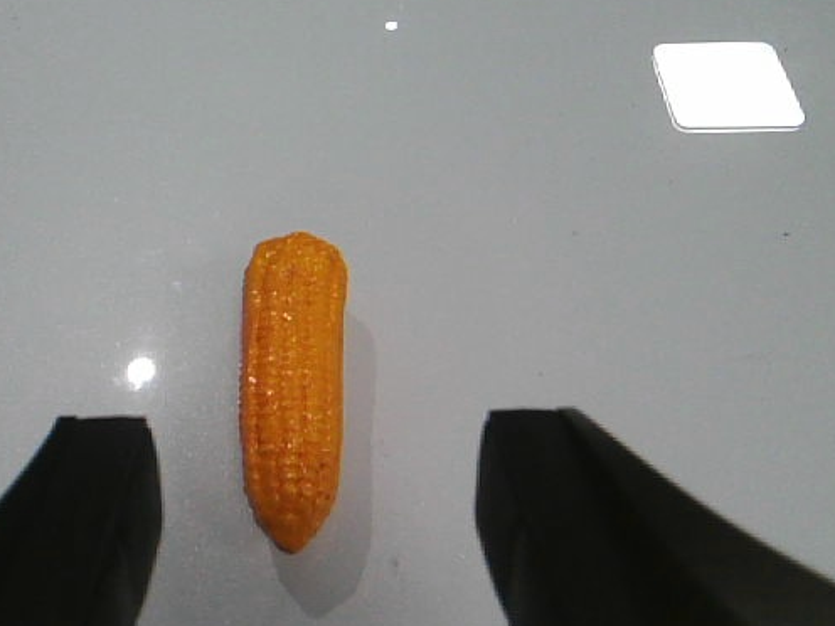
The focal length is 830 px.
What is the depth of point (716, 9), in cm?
50.5
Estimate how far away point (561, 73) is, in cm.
47.7
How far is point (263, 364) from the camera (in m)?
0.33
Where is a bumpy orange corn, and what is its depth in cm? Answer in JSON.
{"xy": [297, 271], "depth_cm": 34.8}
